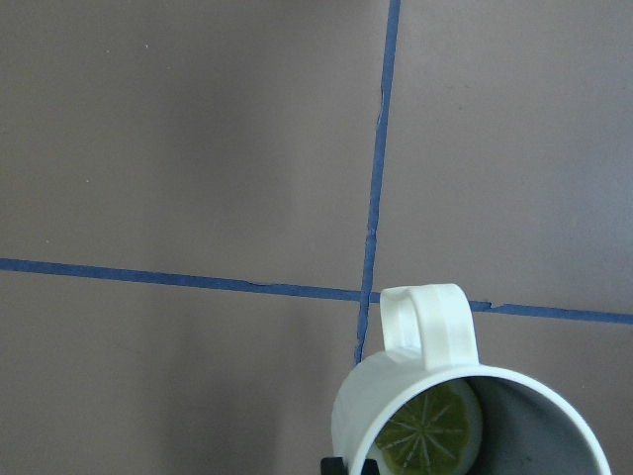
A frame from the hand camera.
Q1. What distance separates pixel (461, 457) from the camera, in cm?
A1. 21.6 cm

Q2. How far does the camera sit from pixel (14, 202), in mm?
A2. 388 mm

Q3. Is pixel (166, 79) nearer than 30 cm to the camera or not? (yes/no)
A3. No

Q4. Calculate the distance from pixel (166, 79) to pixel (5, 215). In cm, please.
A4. 17.8 cm

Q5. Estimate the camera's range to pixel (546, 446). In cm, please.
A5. 17.5 cm

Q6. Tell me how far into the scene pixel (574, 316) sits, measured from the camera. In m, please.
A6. 0.453 m

